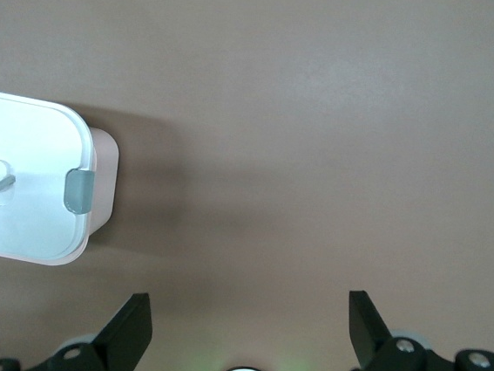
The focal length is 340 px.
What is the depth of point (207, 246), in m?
0.673
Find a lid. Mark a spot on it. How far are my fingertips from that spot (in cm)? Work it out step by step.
Where the fingertips would meet: pixel (250, 298), depth ~ 16.4 cm
Lid: pixel (43, 151), depth ~ 49.1 cm
Forward = object depth - fingertip depth = 49.1 - 16.4 = 32.7 cm
Right of the fingertips ~ -32.7 cm
Down from the fingertips ~ -9.4 cm
Distance = sqrt(forward**2 + right**2 + down**2) = sqrt(32.7**2 + (-32.7)**2 + (-9.4)**2) = 47.2 cm
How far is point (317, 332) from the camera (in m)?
0.693
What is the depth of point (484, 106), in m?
0.608
